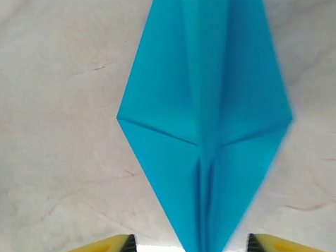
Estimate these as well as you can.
* **TCP to the paper plane at (205, 122) along tool axis (inches):** 3.8
* **the paper plane at (205, 122) in-plane TCP correction (inches; use signs: + is right and down):** [0.4, -0.3]
